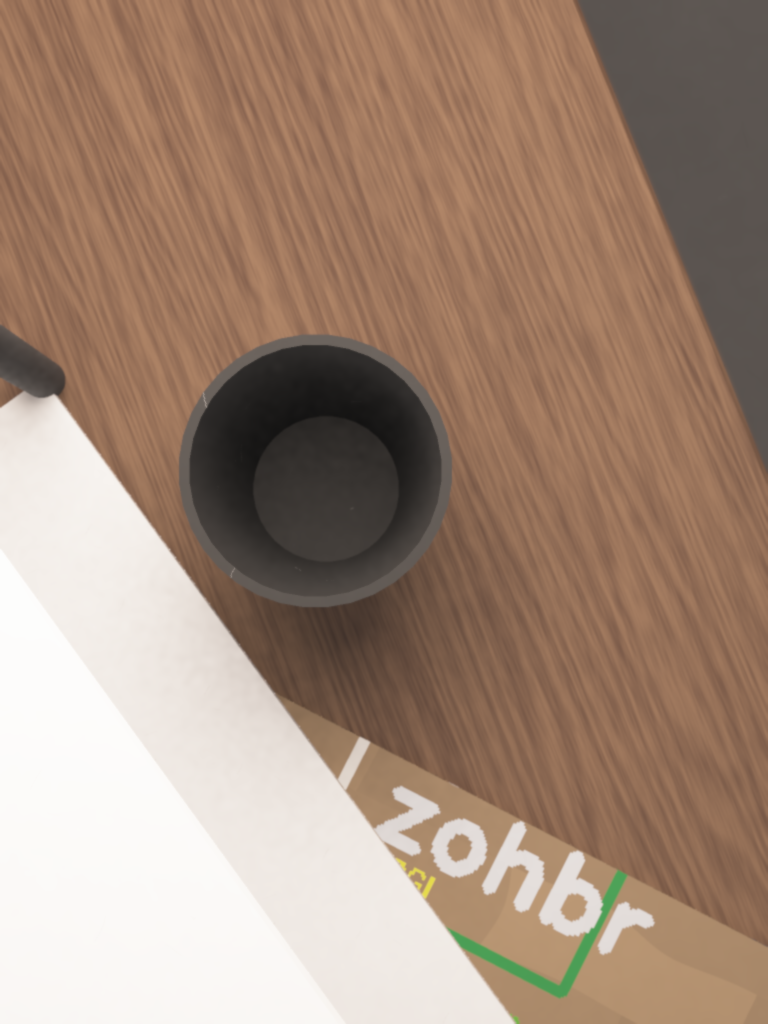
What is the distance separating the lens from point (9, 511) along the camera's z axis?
62.2 cm

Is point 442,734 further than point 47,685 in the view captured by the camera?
Yes

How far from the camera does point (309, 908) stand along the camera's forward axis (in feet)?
2.022

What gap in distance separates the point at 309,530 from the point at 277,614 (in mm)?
30

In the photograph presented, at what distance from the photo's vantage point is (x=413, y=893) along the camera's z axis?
616 millimetres

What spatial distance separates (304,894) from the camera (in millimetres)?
616

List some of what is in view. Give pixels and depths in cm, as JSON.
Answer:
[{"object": "cup", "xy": [315, 470], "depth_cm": 62.8}]

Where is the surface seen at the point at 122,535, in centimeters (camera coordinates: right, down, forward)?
(-8.6, 0.8, 62.2)

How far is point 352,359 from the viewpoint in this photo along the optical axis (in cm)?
54.7

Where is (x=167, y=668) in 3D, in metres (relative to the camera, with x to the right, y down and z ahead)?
(-0.071, 0.051, 0.620)

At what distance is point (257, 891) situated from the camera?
61.7cm

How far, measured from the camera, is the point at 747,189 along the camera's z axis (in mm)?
1488

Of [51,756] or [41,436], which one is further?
[41,436]

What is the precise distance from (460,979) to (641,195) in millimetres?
265

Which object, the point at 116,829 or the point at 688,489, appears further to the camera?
the point at 688,489

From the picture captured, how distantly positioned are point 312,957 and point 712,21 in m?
1.064

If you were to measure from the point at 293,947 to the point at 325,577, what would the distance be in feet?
0.416

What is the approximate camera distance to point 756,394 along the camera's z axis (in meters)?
1.481
